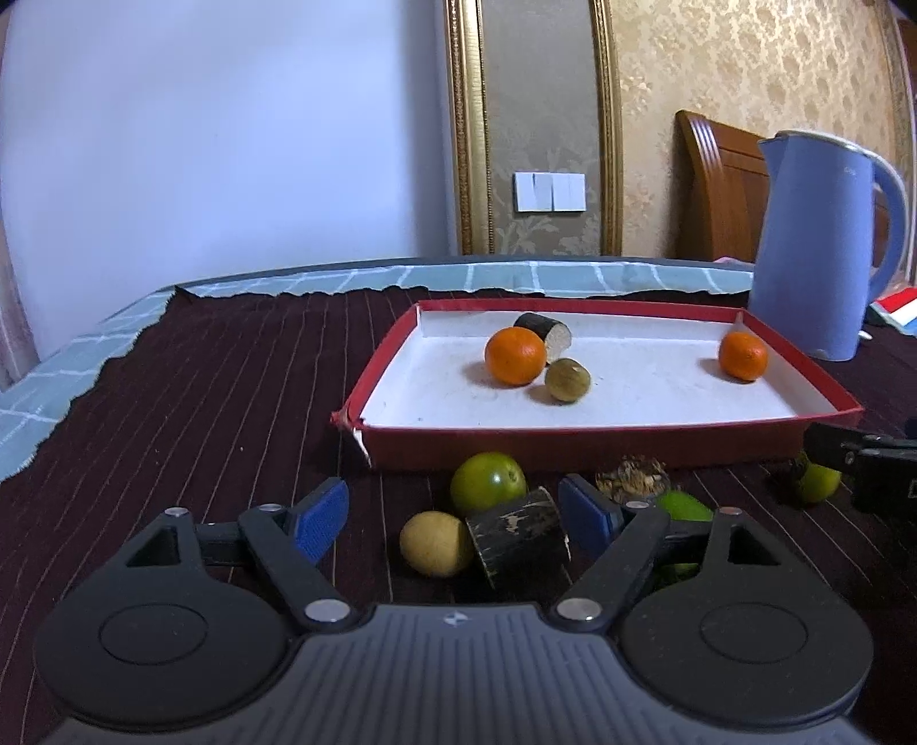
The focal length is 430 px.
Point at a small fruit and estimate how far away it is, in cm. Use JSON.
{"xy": [514, 353], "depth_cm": 29.1}
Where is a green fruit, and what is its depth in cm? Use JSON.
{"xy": [488, 479], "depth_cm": 18.2}
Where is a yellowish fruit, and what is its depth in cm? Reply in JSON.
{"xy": [434, 541], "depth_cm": 16.2}
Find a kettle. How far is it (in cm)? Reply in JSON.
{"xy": [813, 288], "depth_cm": 30.9}
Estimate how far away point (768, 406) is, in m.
0.26
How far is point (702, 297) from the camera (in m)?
0.46
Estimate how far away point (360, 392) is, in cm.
24.3
